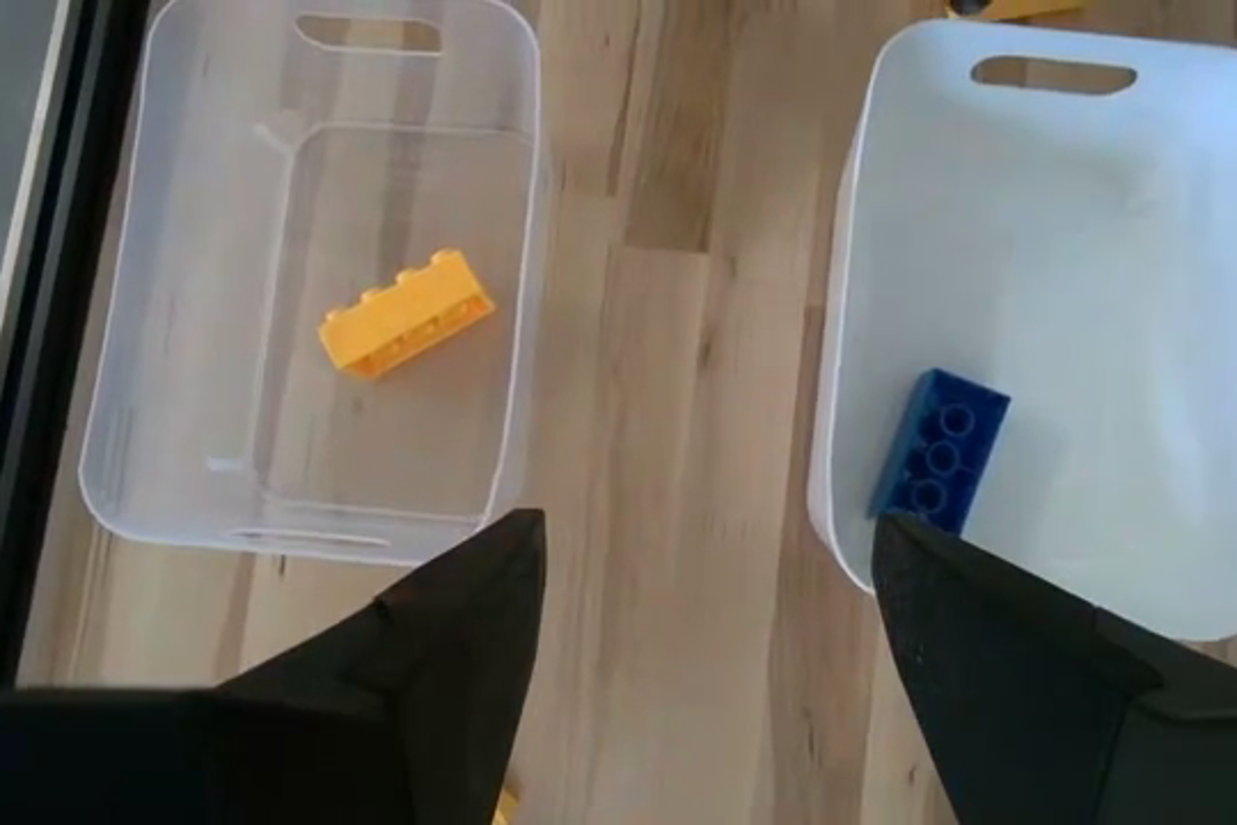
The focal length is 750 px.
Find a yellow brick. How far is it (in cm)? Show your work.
Location: (406, 315)
Edge pixels: (331, 357), (475, 277)
Span in the image = √((475 - 331)² + (357 - 277)²) = 165 px
Actual span ≈ 6.5 cm
Depth = focal length × actual span / span in the image = 750 × 6.5 / 165 = 29.5 cm
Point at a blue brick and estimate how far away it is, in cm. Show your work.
Location: (942, 448)
Edge pixels: (895, 440), (980, 472)
Span in the image = √((980 - 895)² + (472 - 440)²) = 91 px
Actual span ≈ 3.5 cm
Depth = focal length × actual span / span in the image = 750 × 3.5 / 91 = 28.8 cm
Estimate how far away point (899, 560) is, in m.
0.099
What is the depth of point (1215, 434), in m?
0.258
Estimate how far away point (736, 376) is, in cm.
32.2
